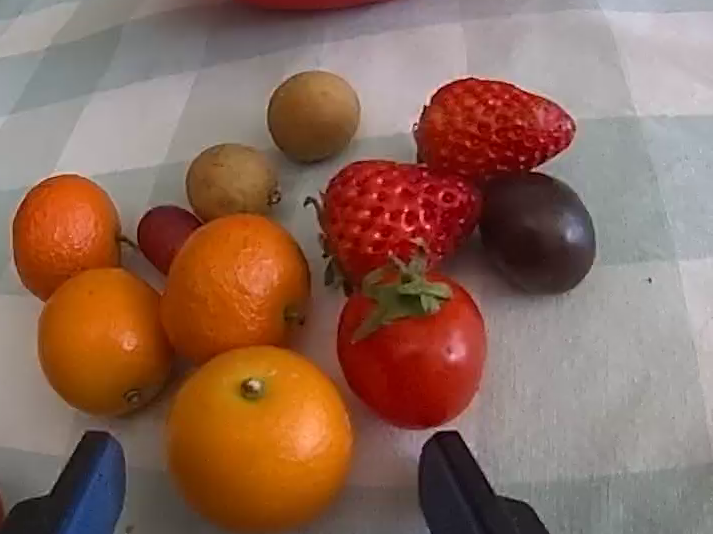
<question>If the orange fruit at (256,430) stays put and the red fruit at (478,127) is nudged sideways toward it, is the red fruit at (478,127) nudged right or left?</question>
<answer>Left</answer>
<question>Suppose a coordinate system puts the red fruit at (478,127) at a higher x than the orange fruit at (256,430). Toward which image side, right or left, does x increase?</question>
<answer>Right</answer>
